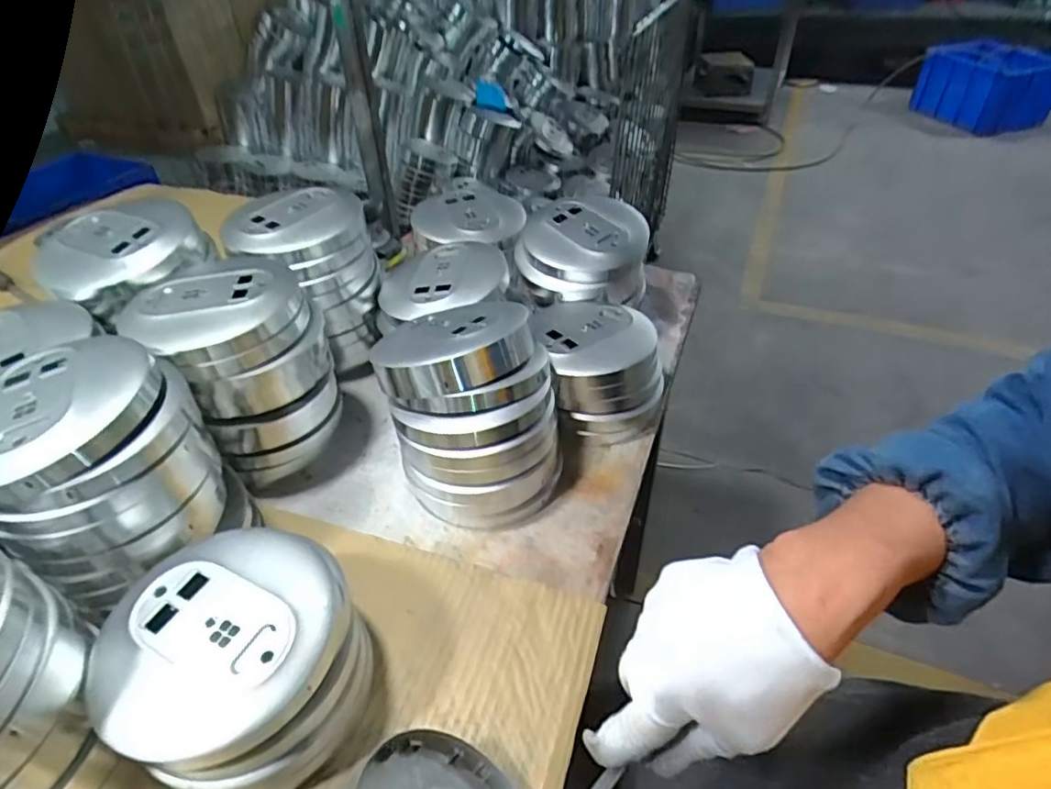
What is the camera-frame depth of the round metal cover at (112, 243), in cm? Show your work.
Edges: (33, 277), (204, 230)
Real size parallel to the image plane ~ 16.1 cm
Size in the image = sqrt((204 - 33)**2 + (277 - 230)**2) = 177 px
Focal length ~ 600 px
Distance from the camera = focal length * real size / size in the image = 600 * 16.1 / 177 = 54.6 cm
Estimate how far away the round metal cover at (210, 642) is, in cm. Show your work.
Edges: (88, 659), (372, 658)
Real size parallel to the image plane ~ 16.7 cm
Size in the image = sqrt((372 - 88)**2 + (659 - 658)**2) = 284 px
Distance from the camera = focal length * real size / size in the image = 600 * 16.7 / 284 = 35.3 cm
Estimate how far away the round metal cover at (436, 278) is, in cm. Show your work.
Edges: (378, 296), (506, 260)
Real size parallel to the image plane ~ 14.0 cm
Size in the image = sqrt((506 - 378)**2 + (296 - 260)**2) = 133 px
Distance from the camera = focal length * real size / size in the image = 600 * 14.0 / 133 = 63.2 cm
